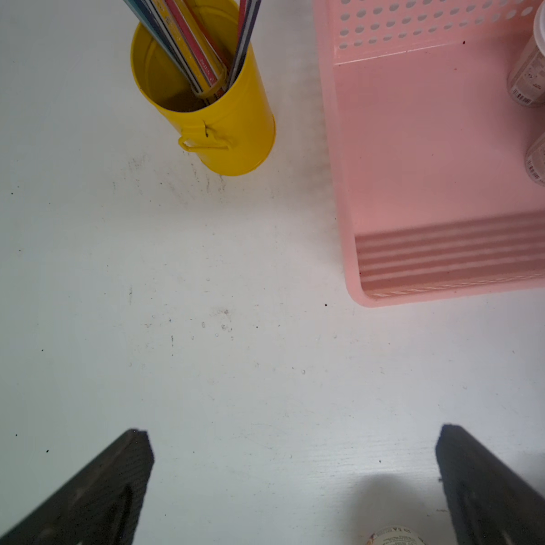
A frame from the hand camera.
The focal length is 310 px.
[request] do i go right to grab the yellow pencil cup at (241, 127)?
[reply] No.
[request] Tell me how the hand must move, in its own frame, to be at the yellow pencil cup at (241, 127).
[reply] 4.5 cm left; 7.1 cm up; 21.6 cm forward.
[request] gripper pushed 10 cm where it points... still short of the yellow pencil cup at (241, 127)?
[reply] Yes.
